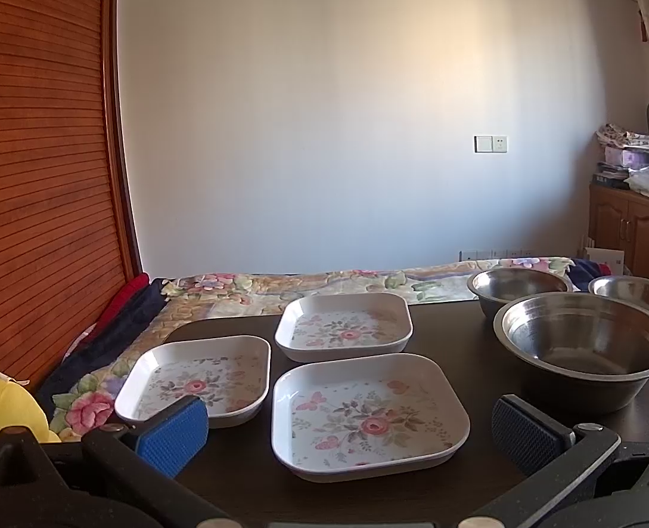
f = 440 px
The camera sees point (477,430) at a depth of 1.0 ft.
Measured point to point, point (562,145) and point (273,231) are 5.3 ft apart.
A string stretched from point (589,349) to point (105,269) would measure 4.0 ft.
The distance from the camera to point (589,349) comes out to 1.3 ft.
The distance of point (140,228) from point (477,430) is about 7.7 ft.
The distance between the lens and point (105,269) is 4.0 ft.
